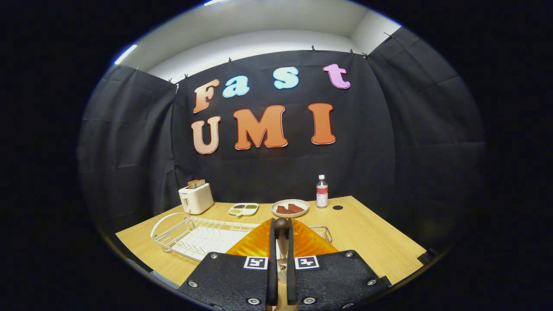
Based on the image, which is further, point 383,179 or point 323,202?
point 383,179

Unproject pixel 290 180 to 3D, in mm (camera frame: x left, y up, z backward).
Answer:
(-62, -140, -887)

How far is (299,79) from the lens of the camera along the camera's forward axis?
0.900 metres

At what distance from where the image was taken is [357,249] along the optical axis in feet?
0.965

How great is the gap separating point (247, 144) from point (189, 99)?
0.790 meters

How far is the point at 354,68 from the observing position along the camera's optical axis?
872mm

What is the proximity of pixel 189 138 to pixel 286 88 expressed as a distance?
34.94 inches

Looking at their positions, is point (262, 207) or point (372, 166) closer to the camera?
point (262, 207)

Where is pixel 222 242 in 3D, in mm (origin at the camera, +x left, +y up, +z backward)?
(200, -320, -378)

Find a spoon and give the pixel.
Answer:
[282,242]

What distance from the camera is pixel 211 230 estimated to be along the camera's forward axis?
1.469 ft

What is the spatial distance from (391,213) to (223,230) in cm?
113.5

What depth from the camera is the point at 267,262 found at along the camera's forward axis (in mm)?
62

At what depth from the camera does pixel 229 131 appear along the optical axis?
93.5cm

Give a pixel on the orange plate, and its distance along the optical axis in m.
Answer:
(311, 244), 0.089 m

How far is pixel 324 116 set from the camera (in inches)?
34.22

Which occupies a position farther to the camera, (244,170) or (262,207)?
(244,170)

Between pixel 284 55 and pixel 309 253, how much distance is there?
144.3 cm

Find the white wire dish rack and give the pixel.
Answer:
(195,235)

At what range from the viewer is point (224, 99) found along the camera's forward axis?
94.5cm
